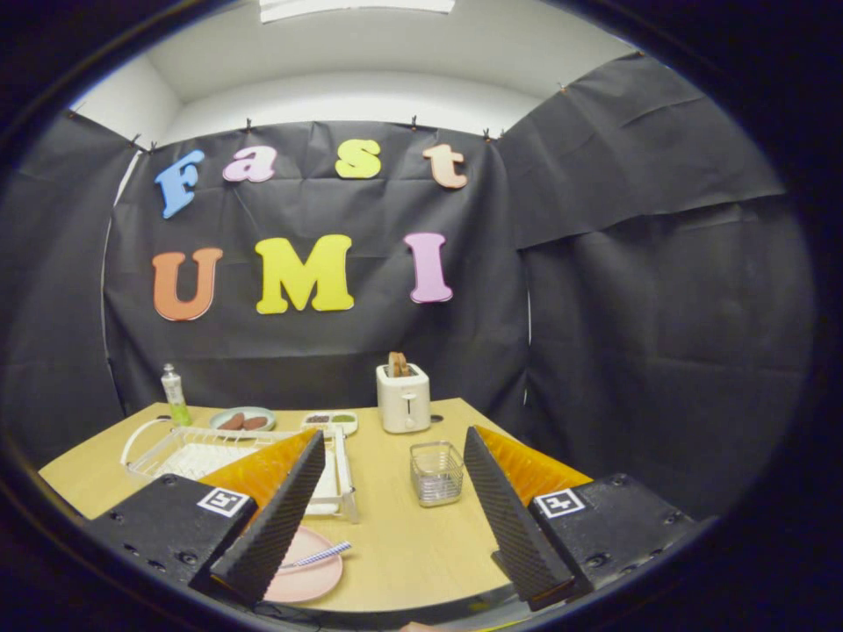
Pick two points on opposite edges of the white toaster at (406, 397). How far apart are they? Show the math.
Actual span: about 13.1 cm
Opposite edges: (378, 399), (430, 397)
Apparent span = sqrt((430 - 378)^2 + (399 - 397)^2) = 52 px
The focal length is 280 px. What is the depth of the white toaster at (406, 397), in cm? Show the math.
Depth = focal length * actual span / apparent span = 280 * 13.1 / 52 = 70.5 cm
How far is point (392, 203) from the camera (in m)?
1.039
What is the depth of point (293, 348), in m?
0.929
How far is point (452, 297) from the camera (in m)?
1.076
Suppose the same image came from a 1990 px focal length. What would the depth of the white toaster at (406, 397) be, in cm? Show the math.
Depth = focal length * actual span / apparent span = 1990 * 13.1 / 52 = 501.3 cm
